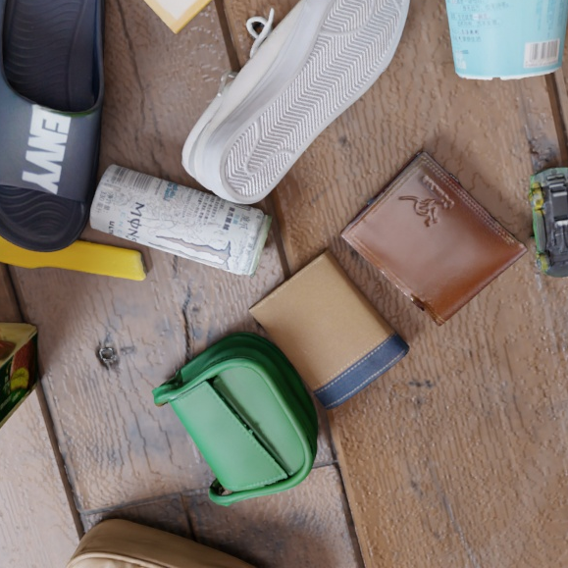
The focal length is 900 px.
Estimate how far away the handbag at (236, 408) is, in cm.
78.3
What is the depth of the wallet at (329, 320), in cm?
77.5
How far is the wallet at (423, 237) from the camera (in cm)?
75.3
